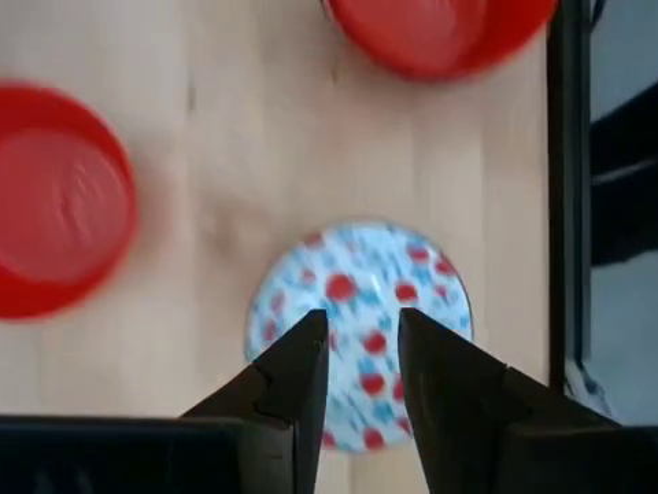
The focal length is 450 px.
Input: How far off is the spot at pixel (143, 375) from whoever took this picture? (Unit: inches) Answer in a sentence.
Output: The spot at pixel (143, 375) has a depth from the camera of 10.3 inches.
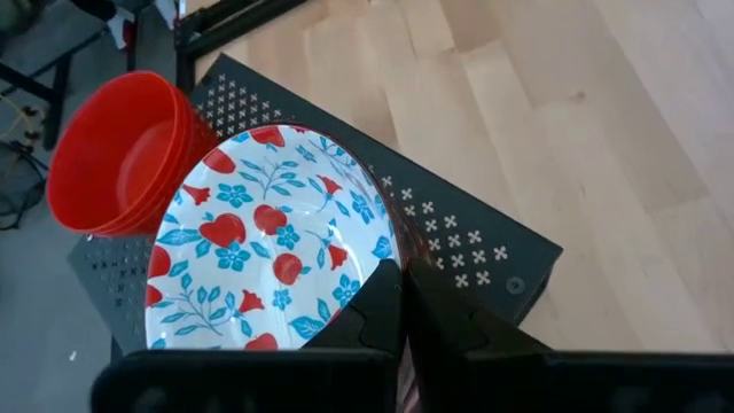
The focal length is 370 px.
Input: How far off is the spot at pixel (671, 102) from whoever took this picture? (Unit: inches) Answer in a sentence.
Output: The spot at pixel (671, 102) has a depth from the camera of 13.0 inches.
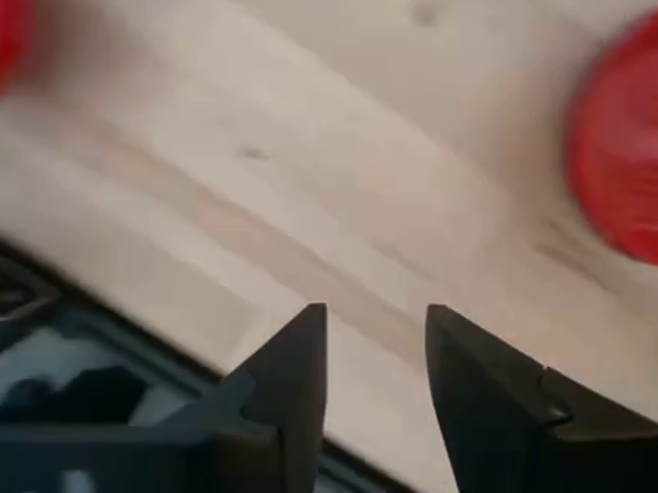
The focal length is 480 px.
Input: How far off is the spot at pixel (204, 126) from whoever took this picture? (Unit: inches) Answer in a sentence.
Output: The spot at pixel (204, 126) has a depth from the camera of 11.2 inches.
